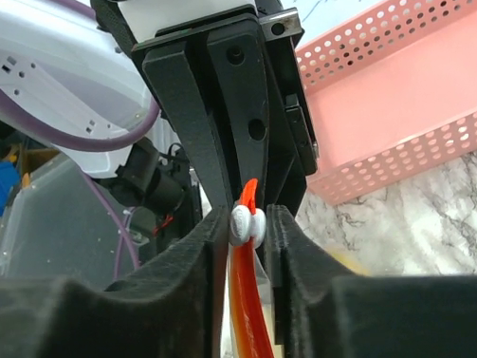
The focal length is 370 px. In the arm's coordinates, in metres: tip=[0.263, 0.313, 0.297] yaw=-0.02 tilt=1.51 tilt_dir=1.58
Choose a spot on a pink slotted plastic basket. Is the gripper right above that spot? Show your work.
Pink slotted plastic basket: at (441, 71)
Where the gripper would land: (249, 210)
Offset right in the image ~ 0.117 m
Offset up in the image ~ 0.293 m
Image right, in the arm's axes = (cos(yaw), sin(yaw)) = (cos(-0.02), sin(-0.02)) = (1.000, -0.020)
Image up, in the arm's axes = (-sin(yaw), cos(yaw)) = (0.020, 1.000)
Move = offset right * image right + offset up * image up = 0.117 * (1.000, -0.020) + 0.293 * (0.020, 1.000) = (0.123, 0.291) m
Goal = tip + move = (0.263, 0.313) + (0.123, 0.291) = (0.386, 0.604) m
Length of the move = sqrt(0.123**2 + 0.291**2) = 0.316 m
Lined up (within 0.02 m)? 0.316 >= 0.02, so no
